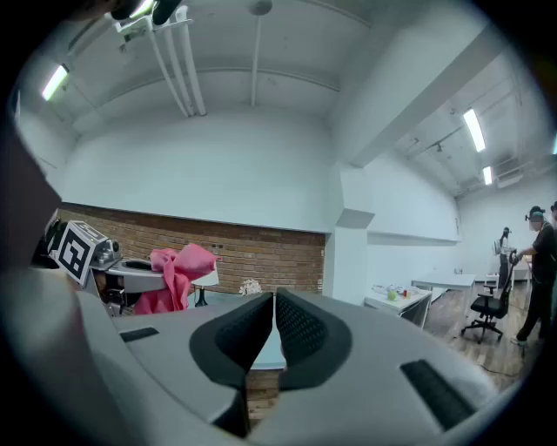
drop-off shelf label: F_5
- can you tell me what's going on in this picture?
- it's a fisheye view from a gripper in a big white room with desks, an office chair, people standing on the right and another device holding pink fabric on the left.
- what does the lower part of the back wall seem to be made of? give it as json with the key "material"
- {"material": "brick"}
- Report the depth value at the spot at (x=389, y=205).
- 4.7 ft
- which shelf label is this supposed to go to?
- it should go to the shelf labelled F_5.
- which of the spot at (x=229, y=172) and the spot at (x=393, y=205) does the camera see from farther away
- The spot at (x=393, y=205)
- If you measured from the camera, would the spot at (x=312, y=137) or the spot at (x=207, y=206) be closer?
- The spot at (x=207, y=206)
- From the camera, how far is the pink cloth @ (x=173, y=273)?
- 0.5 ft
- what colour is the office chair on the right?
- black
